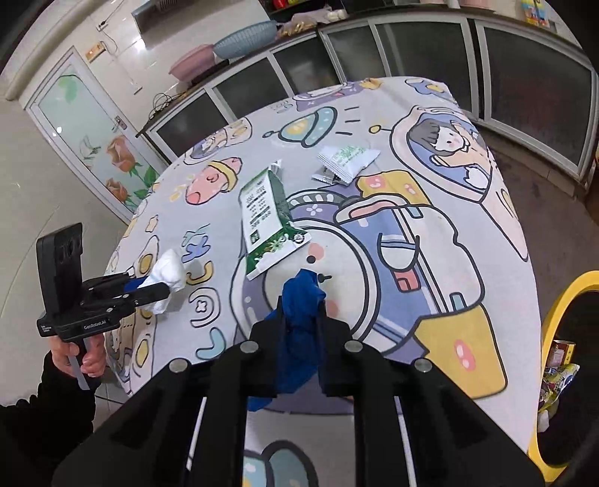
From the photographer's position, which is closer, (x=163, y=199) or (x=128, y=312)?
(x=128, y=312)

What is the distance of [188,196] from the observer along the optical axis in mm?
457

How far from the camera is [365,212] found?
245mm

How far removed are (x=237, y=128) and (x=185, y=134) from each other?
908mm

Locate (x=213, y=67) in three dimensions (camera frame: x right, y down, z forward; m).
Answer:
(-0.551, -1.135, 1.080)

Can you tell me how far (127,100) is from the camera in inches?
47.28

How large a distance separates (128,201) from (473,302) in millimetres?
2409

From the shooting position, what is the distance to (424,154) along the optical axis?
255 mm

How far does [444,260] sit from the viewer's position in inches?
6.98

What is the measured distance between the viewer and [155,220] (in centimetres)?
46.9

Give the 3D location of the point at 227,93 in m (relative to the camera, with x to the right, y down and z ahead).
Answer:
(-0.460, -0.960, 1.197)

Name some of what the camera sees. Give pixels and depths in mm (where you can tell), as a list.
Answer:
- crumpled blue glove (301, 326): 107 mm
- yellow-rimmed bin (562, 300)

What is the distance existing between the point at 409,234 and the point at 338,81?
72.15 inches

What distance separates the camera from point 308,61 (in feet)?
4.295

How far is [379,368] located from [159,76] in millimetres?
2151

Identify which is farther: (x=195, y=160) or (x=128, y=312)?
(x=195, y=160)

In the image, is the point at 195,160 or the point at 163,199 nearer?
the point at 163,199

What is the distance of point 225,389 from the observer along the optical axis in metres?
0.057
